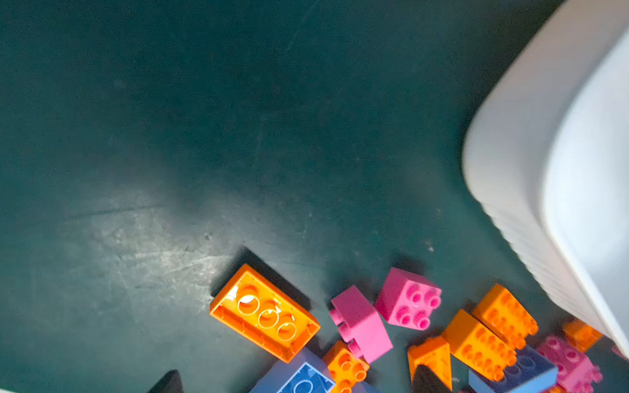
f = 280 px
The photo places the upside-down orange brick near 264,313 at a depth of 6.7 inches.
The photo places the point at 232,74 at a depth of 5.6 inches.
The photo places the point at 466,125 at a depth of 7.7 inches.
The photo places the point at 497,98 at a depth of 6.7 inches.
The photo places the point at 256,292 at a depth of 6.4 inches.
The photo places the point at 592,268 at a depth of 10.9 inches.
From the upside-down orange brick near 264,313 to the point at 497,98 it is 7.1 inches.
